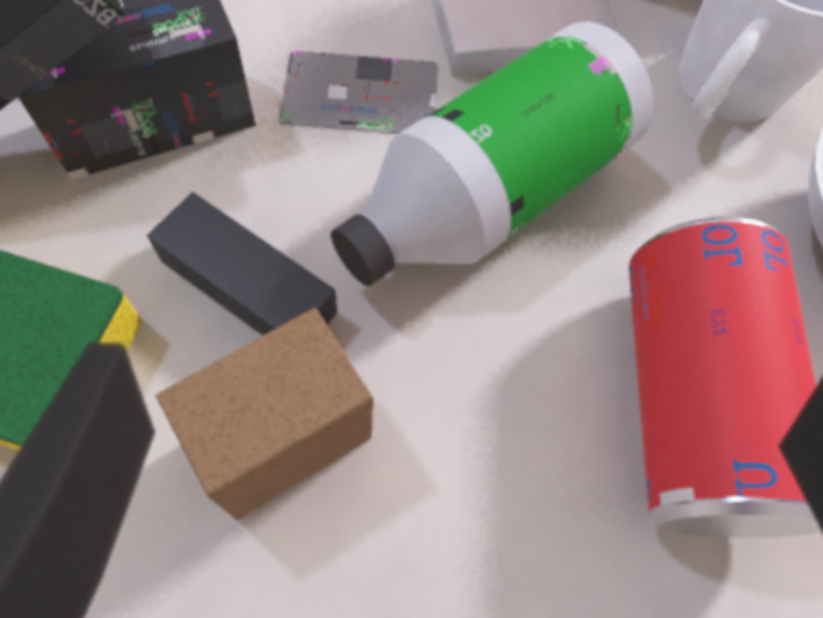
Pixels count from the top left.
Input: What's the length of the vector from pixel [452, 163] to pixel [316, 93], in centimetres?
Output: 14 centimetres.
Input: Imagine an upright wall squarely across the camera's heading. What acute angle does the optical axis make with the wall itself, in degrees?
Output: 26°.
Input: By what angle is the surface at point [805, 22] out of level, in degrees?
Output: 90°.
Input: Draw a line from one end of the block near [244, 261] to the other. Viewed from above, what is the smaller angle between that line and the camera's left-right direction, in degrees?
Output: 35°.
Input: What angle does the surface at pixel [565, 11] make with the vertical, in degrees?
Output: 90°.
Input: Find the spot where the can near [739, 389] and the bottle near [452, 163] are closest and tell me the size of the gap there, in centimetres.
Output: 4 centimetres.
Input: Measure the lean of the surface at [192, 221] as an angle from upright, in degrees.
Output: 90°.
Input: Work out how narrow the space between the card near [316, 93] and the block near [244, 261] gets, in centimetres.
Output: 7 centimetres.
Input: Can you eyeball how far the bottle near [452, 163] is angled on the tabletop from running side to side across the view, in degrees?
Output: 40°.
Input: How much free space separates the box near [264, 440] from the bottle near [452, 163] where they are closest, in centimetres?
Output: 3 centimetres.
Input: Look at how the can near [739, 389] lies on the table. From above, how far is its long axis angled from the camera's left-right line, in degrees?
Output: 87°.
